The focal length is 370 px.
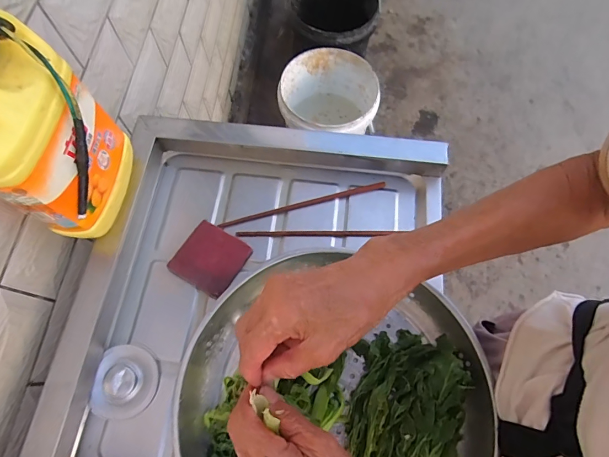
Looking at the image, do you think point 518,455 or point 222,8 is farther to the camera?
point 222,8

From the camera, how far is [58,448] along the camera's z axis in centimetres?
40.3

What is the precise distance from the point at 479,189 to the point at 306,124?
722 mm

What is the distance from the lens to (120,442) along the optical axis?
17.20 inches

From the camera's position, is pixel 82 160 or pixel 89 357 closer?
pixel 82 160

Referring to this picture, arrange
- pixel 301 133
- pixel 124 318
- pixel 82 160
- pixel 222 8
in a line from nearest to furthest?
pixel 82 160 < pixel 124 318 < pixel 301 133 < pixel 222 8

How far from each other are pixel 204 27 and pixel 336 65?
450 millimetres

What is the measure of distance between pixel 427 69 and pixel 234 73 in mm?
848

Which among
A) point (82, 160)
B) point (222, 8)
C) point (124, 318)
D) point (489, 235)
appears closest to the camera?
point (489, 235)

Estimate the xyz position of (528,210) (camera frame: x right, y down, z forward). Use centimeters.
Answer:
(16.2, -1.3, 26.8)

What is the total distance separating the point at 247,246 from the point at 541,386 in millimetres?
357

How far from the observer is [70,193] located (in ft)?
1.308

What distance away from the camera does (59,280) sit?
0.506 meters

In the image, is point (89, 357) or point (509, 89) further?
point (509, 89)

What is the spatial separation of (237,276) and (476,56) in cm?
163.5

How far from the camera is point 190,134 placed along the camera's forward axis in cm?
53.0

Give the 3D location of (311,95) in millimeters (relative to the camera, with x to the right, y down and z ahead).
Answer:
(24, -462, 1284)

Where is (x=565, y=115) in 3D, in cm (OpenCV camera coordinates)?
(104.5, -45.2, 148.5)

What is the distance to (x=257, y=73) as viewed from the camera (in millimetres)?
1552

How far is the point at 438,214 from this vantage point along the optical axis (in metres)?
0.533

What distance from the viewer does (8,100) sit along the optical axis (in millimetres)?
320

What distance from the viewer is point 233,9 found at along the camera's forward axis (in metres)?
1.201

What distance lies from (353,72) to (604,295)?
1.123m
